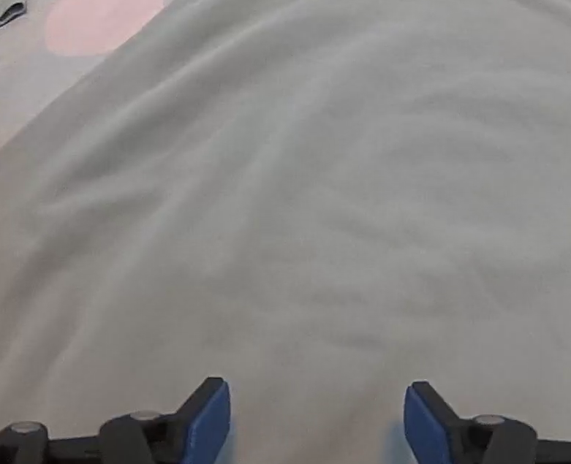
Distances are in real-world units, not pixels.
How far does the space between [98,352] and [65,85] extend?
0.446ft

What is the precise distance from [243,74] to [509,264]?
5.64 inches

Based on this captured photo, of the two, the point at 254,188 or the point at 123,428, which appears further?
the point at 254,188

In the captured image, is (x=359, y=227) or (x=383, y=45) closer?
(x=359, y=227)

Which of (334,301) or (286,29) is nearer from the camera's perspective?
(334,301)

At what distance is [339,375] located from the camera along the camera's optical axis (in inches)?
7.30

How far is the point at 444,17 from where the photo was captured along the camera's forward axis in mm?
264

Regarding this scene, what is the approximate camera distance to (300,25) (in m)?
0.261

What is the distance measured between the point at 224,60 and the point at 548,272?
0.564ft

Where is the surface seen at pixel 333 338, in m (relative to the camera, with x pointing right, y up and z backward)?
(0.017, -0.038, -0.191)

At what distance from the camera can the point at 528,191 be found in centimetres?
21.8

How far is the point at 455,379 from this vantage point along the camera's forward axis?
0.605ft

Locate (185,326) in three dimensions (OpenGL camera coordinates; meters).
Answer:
(-0.037, -0.034, -0.195)

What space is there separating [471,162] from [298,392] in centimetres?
12.0

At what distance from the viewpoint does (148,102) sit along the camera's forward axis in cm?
24.1

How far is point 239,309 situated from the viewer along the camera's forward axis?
19.8 centimetres

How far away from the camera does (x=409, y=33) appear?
0.258m

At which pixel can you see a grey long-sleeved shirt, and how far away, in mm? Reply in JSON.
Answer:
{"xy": [388, 137], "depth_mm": 229}
